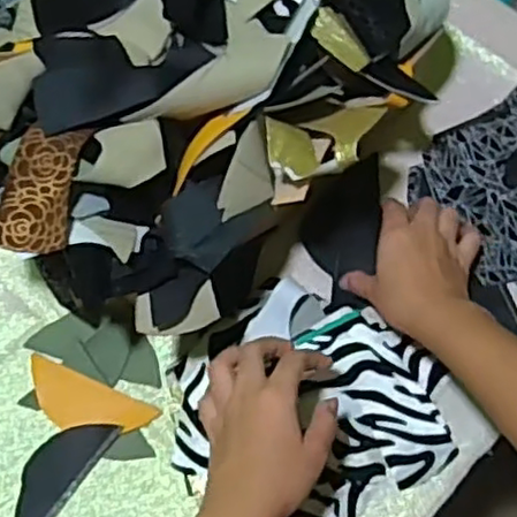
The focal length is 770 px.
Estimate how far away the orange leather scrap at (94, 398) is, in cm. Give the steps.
Edge pixels: (29, 360), (156, 419)
Physical size ≈ 10.8 cm
Size in pixels = √((156 − 29)² + (419 − 360)²) = 140 px
Distance = focal length × physical size / size in pixels = 770 × 10.8 / 140 = 59.4 cm
